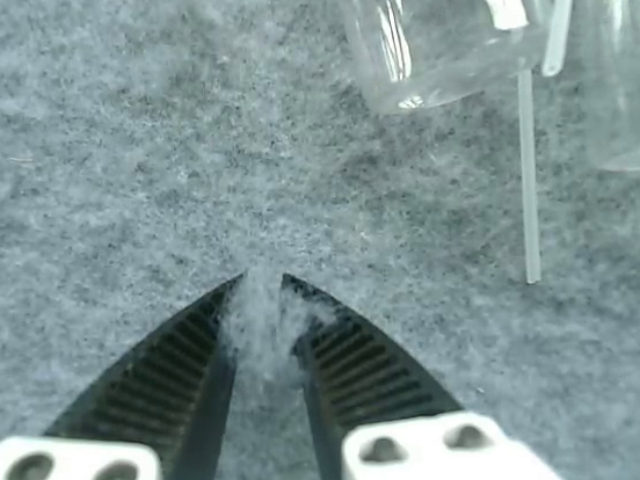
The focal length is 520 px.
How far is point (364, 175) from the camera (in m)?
0.137
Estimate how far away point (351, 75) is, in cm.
13.9
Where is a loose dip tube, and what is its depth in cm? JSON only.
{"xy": [528, 167], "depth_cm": 13.6}
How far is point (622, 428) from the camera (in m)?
0.130
